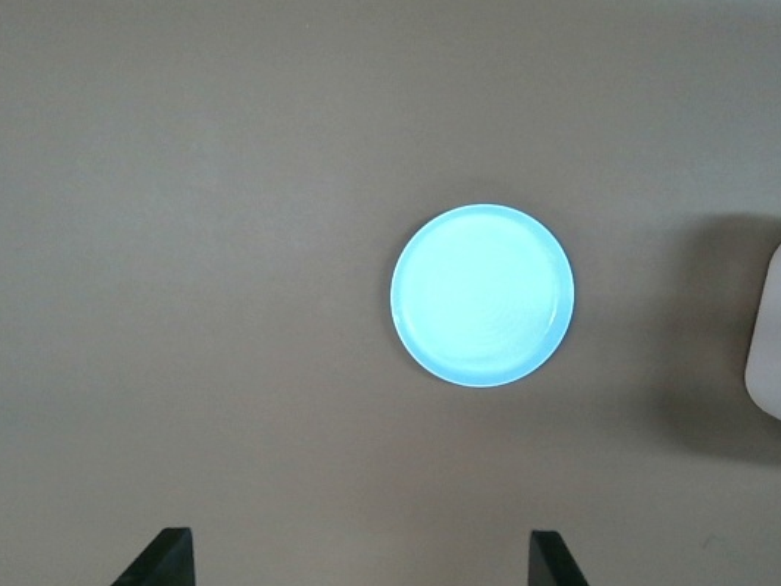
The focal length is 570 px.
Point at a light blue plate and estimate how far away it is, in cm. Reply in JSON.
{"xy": [482, 281], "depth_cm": 58.9}
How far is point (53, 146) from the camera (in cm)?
59.1
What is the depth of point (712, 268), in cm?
58.4
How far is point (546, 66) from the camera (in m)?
0.561
